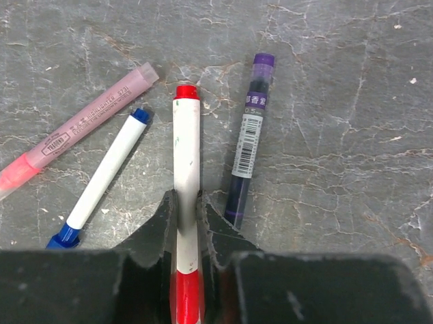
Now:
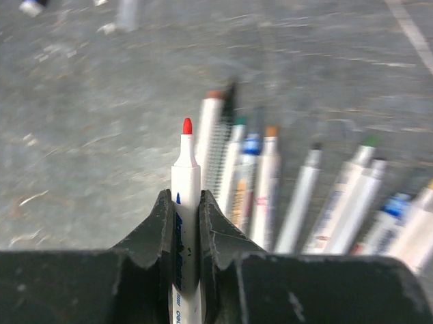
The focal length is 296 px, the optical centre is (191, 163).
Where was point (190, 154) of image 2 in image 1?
moved
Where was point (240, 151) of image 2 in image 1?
out of view
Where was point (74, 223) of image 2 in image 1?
out of view
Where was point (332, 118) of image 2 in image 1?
out of view
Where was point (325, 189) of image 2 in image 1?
out of view
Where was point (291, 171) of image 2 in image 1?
out of view
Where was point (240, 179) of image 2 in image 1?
out of view
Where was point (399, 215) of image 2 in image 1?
out of view
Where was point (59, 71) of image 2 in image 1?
out of view
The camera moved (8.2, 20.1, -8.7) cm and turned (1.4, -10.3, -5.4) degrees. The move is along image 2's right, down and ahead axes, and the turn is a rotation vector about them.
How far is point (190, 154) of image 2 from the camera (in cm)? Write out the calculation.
Match in image 1: it moved, so can't triangulate
Estimated depth ≈ 12.3 cm
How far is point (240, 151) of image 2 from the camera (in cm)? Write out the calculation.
Match in image 1: out of view, so can't triangulate
Estimated depth ≈ 21.3 cm
